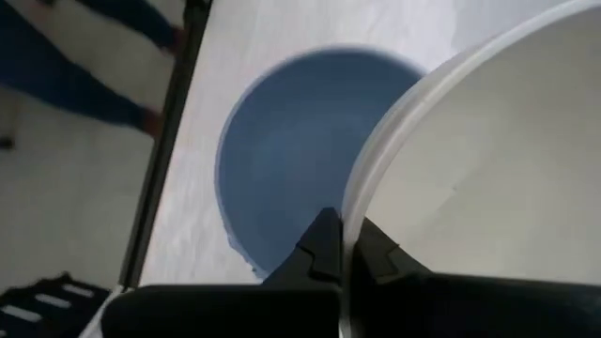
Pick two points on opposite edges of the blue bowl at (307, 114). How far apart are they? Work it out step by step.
Physical size: about 14.6 cm
Edges: (234, 246), (354, 49)
Size in the image = sqrt((354 - 234)^2 + (246 - 49)^2) = 231 px
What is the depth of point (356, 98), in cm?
23.0
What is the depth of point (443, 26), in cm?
30.0
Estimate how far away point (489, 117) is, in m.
0.109
